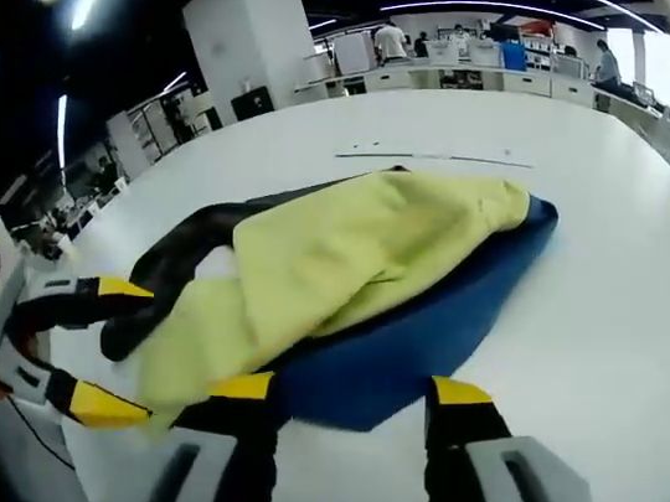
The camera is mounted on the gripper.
- Estimate how far from the lens the dark sleeve located at (184, 268) is. Measure in inches.
- About 10.1 inches from the camera.
- Depth to the point at (173, 394), please. Measure in inches.
- Roughly 4.7 inches.
- Depth estimate for the point at (567, 269), please. Measure in inches.
- 5.5 inches or so.
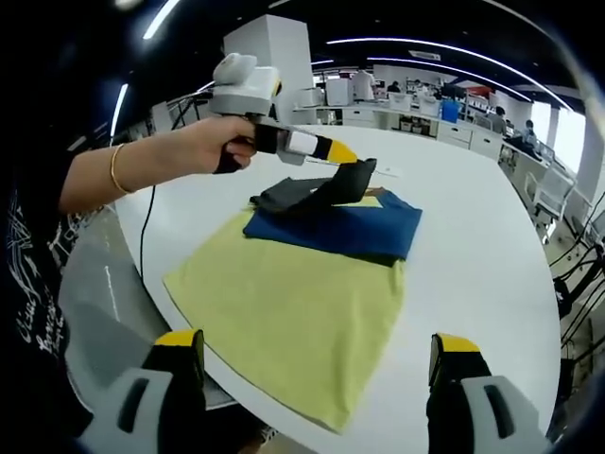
- Estimate how far from the lens the point at (145, 191) is. Measure in inches.
- About 28.8 inches from the camera.
- Depth to the point at (329, 175), please. Measure in inches.
- Roughly 20.2 inches.
- Depth estimate for the blue sleeve panel located at (340, 230), please. Measure in inches.
- 13.1 inches or so.
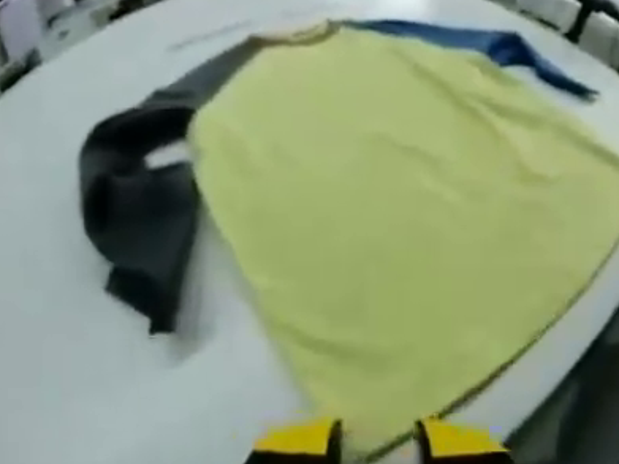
- Estimate how far from the lens the point at (355, 81) is. Measure in inches.
- About 11.3 inches from the camera.
- Depth to the point at (368, 190), please. Measure in inches.
- Roughly 7.9 inches.
- Depth estimate for the garment located at (404, 208), please. Measure in inches.
- 7.5 inches or so.
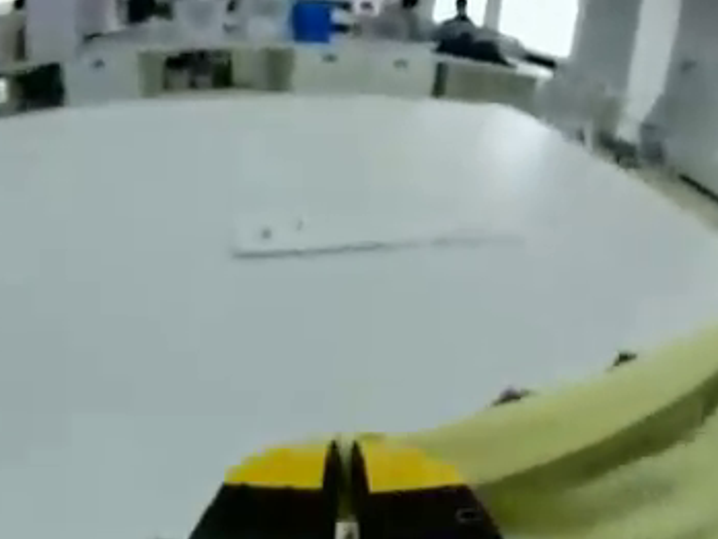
- Estimate how far from the lens the pale yellow garment located at (632, 463) is. Measure in inches.
- About 6.7 inches from the camera.
- Depth to the point at (118, 389), please. Measure in inches.
- Roughly 8.2 inches.
- Depth estimate for the point at (338, 334), please. Measure in inches.
- 10.8 inches or so.
